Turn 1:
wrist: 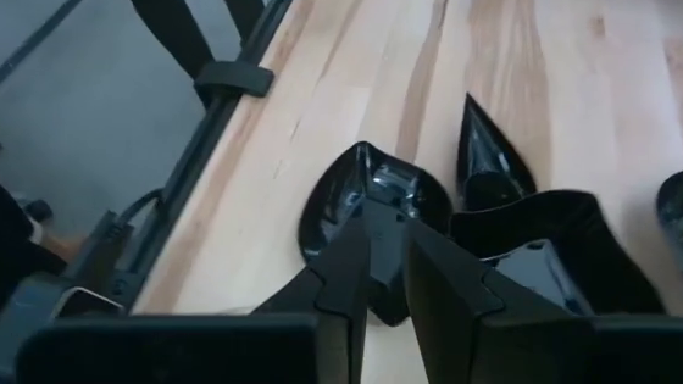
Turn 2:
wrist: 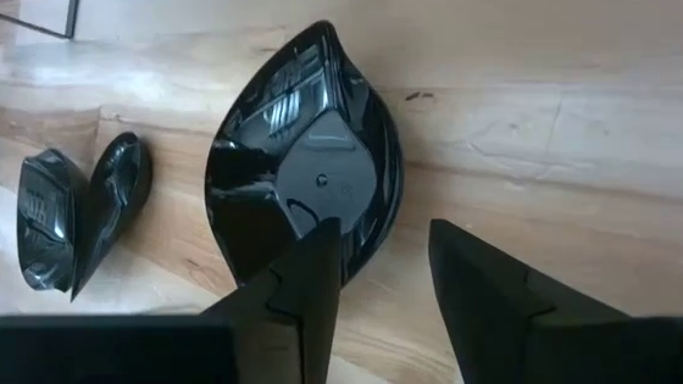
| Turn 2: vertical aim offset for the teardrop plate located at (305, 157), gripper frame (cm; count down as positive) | -1 |
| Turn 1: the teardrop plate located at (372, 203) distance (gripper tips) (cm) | 13 |
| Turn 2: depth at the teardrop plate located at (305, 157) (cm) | 13 |
